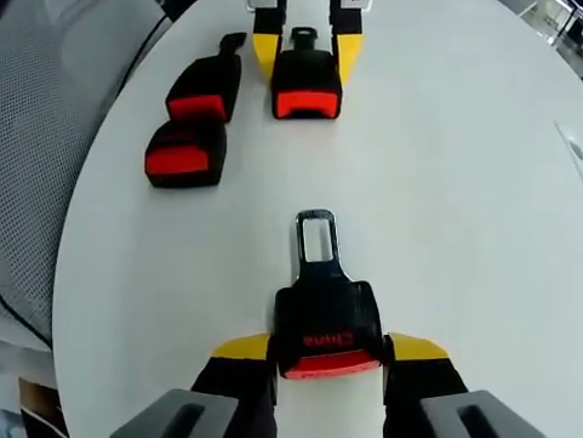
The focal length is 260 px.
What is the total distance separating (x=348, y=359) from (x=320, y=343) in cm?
1.5

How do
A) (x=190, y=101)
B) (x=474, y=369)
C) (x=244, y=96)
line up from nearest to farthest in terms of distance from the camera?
1. (x=474, y=369)
2. (x=190, y=101)
3. (x=244, y=96)

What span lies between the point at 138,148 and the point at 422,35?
37.5 centimetres

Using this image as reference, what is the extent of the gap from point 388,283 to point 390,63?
0.740ft

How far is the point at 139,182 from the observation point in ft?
0.551

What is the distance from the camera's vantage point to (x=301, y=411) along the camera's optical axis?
0.358 feet

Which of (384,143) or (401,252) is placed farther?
(384,143)

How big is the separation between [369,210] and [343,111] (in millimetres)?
89

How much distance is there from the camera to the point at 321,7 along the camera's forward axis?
28.9 cm

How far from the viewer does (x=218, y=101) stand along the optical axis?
0.162 metres

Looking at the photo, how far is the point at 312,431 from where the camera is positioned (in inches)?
4.09

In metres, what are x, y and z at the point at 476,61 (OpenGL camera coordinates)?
(0.258, 0.237, -0.247)

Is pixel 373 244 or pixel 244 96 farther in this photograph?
pixel 244 96

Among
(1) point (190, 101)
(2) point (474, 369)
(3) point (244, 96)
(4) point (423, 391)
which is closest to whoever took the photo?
(4) point (423, 391)

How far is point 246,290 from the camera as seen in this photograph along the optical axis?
0.450 ft

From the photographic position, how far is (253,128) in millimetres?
183

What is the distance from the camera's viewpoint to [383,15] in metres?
0.285

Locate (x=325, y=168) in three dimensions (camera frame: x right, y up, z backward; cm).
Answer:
(2.2, 3.4, -16.8)

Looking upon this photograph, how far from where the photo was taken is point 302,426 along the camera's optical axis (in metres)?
0.105

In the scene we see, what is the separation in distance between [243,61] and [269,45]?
72 millimetres

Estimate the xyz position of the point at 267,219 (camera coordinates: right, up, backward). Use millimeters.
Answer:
(-15, 0, -154)

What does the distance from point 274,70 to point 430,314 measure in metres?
0.199

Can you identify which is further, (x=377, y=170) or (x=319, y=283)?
(x=377, y=170)
